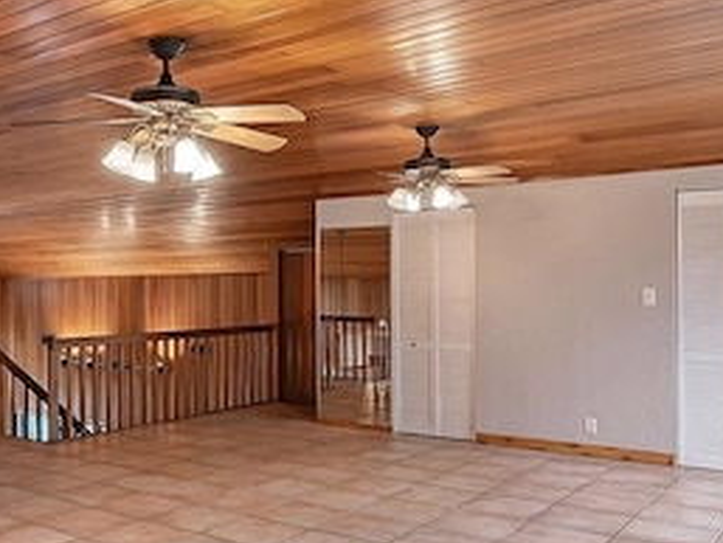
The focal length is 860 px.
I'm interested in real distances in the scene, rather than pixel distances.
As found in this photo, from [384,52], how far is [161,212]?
466cm

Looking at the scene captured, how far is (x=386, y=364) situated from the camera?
7.80m

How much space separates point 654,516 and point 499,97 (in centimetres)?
254

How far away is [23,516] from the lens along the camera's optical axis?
15.0 ft

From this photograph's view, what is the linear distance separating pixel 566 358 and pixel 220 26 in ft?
15.2

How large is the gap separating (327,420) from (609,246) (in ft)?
9.59

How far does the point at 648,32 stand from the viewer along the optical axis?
3507 millimetres

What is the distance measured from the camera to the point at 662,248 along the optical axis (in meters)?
6.57

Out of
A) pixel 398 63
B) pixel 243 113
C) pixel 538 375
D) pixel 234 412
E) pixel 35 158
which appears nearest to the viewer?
pixel 243 113

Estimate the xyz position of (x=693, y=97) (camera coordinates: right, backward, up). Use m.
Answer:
(1.60, -4.62, 0.87)

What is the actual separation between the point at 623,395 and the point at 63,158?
4405 mm

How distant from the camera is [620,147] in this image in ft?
19.4

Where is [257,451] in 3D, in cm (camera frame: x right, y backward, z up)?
(-84, -660, -140)

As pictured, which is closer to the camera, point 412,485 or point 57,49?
point 57,49

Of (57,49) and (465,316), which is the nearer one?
(57,49)

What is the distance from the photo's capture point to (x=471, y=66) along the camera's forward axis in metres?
3.84

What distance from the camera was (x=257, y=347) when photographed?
30.2ft

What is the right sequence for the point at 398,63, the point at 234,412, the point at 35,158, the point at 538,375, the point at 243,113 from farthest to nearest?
the point at 234,412
the point at 538,375
the point at 35,158
the point at 398,63
the point at 243,113

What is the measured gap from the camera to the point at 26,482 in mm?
5322

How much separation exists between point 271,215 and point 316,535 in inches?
167

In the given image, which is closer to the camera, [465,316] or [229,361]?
[465,316]

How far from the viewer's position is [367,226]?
7.74 metres

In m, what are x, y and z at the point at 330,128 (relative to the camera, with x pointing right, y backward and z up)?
(-0.21, -5.00, 0.83)
